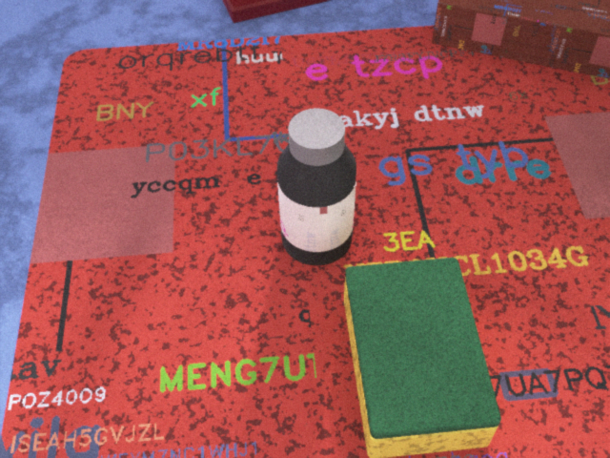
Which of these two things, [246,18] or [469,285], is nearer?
[469,285]

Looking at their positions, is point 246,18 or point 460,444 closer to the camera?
point 460,444

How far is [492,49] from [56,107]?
1.085 ft

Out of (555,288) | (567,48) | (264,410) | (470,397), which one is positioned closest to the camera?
(470,397)

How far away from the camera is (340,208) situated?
1.354 feet

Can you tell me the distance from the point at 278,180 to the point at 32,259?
0.551 ft

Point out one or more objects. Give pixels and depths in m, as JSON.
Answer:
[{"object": "bottle", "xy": [316, 189], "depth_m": 0.396}]

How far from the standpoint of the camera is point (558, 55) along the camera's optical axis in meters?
0.547

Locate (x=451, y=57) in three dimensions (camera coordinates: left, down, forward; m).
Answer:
(-0.113, -0.132, 0.566)

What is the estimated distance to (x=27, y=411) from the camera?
39.6 cm

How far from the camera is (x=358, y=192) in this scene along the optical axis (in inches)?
19.14

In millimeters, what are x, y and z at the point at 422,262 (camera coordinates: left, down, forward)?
(-66, 19, 410)

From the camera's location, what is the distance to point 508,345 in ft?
1.365

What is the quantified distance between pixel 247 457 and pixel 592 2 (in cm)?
40.9

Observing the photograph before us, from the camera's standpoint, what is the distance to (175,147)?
513 mm

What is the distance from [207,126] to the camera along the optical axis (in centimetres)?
52.5

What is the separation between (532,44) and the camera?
21.53 inches

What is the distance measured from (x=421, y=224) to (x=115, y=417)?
0.716ft
